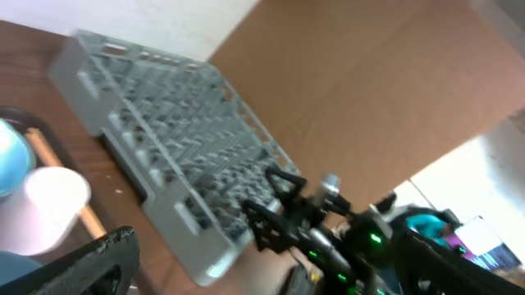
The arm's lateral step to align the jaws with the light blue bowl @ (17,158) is 28 centimetres to the left.
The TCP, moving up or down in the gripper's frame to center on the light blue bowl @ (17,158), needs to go 7 centimetres down.
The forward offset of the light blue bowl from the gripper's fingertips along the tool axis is 19 centimetres.
